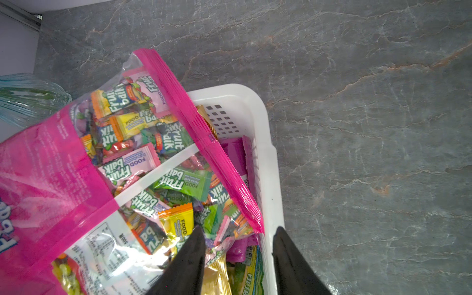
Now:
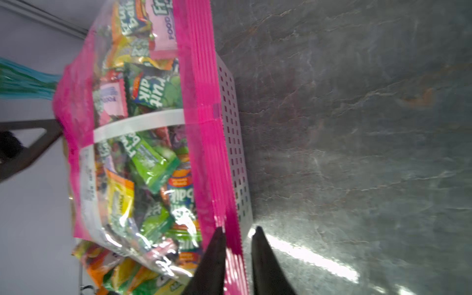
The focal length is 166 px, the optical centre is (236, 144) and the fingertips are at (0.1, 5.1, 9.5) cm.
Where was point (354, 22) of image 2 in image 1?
[348, 129]
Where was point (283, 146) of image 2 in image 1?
[292, 206]
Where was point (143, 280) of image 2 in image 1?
out of view
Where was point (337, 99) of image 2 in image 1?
[334, 178]
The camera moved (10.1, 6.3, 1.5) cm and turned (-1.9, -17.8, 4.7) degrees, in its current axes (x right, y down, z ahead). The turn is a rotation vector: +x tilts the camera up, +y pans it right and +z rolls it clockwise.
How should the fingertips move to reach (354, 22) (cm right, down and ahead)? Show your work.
Match in image 1: (348, 129)
Lens distortion: small
Without the rotation = (348, 129) rotated by (1.9, 17.8, -4.7) degrees = (445, 102)
Shift in x = 445 − 354 = 91 px
Pixels from centre = 445 − 236 = 209 px
Depth = (focal length × move right − pixels from centre × move ahead) ÷ shift = (166 × 10.1 − 209 × 1.5) ÷ 91 = (1676.6 − 313.5) ÷ 91 = 1363.1 ÷ 91 = 15.0 cm
Right of the camera ≈ 10.7 cm
Down from the camera ≈ -10.2 cm
Offset = (right, down, depth) − fingertips = (10.7, -10.2, 15.0) − (0.1, 5.1, 9.5) = (10.6, -15.3, 5.5) cm
If I closed now, would that point be between the fingertips? no
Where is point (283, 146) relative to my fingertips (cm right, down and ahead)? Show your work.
Match in image 1: (292, 206)
Lens distortion: small
Without the rotation = (292, 206) rotated by (1.9, 17.8, -4.7) degrees = (363, 202)
Shift in x = 363 − 283 = 80 px
Pixels from centre = 363 − 236 = 127 px
Depth = (focal length × move right − pixels from centre × move ahead) ÷ shift = (166 × 10.1 − 127 × 1.5) ÷ 80 = (1676.6 − 190.5) ÷ 80 = 1486.1 ÷ 80 = 18.6 cm
Right of the camera = (x − centre x) × depth ÷ focal length = (283 − 236) × 18.6 ÷ 166 = 5.3 cm
Down from the camera = (y − centre y) × depth ÷ focal length = (146 − 144) × 18.6 ÷ 166 = 0.2 cm
Offset = (right, down, depth) − fingertips = (5.3, 0.2, 18.6) − (0.1, 5.1, 9.5) = (5.2, -4.9, 9.1) cm
If I closed now, would that point be between the fingertips? no
